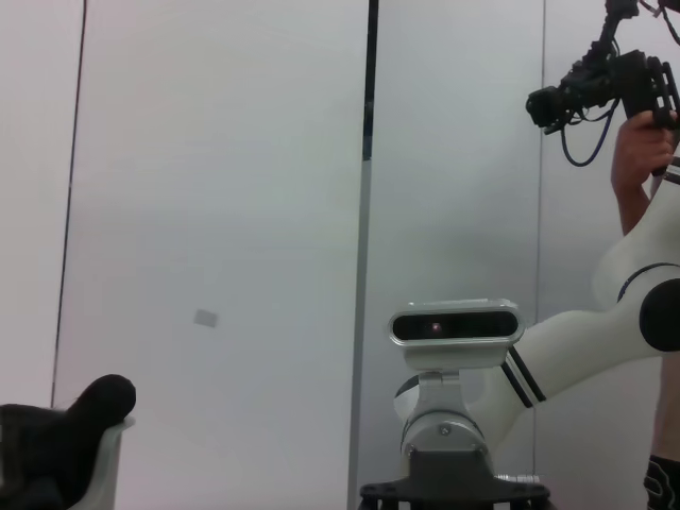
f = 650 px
* **the point at (504, 198) camera depth (m):** 1.36
* **straight-line distance the point at (492, 75) to the point at (463, 165) (m):** 0.20
* **depth reading for the point at (540, 233) (m):** 1.36
* **the point at (136, 305) distance to camera (m):** 0.89
